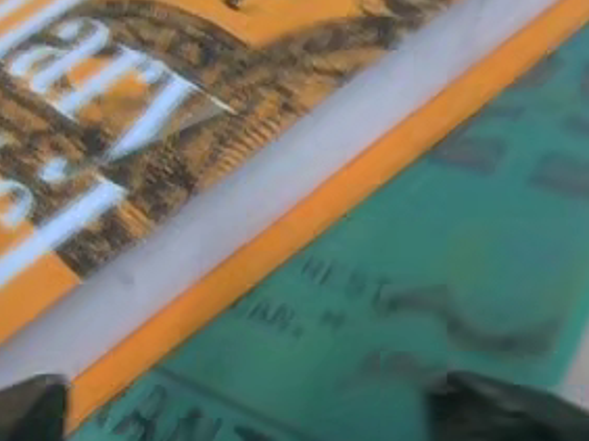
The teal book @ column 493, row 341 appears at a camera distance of 6 inches.
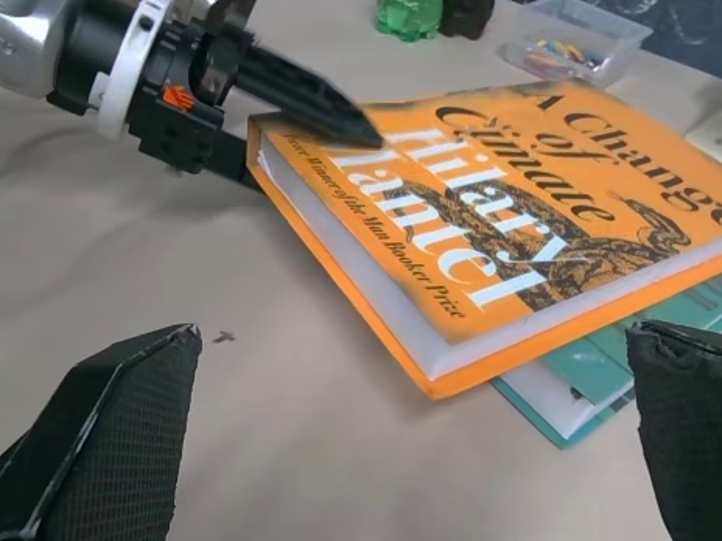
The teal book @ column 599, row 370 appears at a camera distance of 10 inches.
